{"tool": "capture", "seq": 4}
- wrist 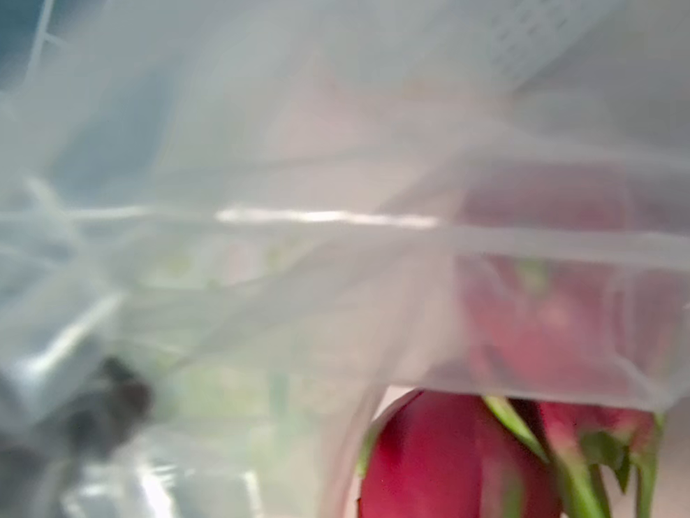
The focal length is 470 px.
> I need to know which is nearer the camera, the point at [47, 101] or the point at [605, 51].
the point at [605, 51]
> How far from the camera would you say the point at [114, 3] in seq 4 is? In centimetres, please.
56.0 cm
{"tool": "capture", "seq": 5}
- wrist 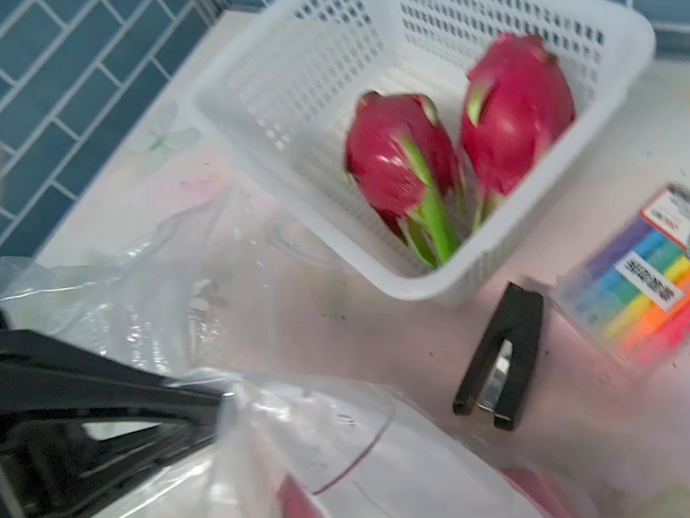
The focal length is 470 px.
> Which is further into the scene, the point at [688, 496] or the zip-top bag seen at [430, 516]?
the point at [688, 496]
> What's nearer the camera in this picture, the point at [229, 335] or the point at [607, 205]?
the point at [607, 205]
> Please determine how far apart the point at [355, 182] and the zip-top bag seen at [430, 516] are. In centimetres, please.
29.3 cm
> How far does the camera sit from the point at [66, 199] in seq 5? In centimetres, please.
74.7 cm
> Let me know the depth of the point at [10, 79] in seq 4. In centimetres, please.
54.0 cm
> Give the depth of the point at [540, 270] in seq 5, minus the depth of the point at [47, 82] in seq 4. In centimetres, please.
-17.3 cm
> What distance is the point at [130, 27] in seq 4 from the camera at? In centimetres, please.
55.8 cm
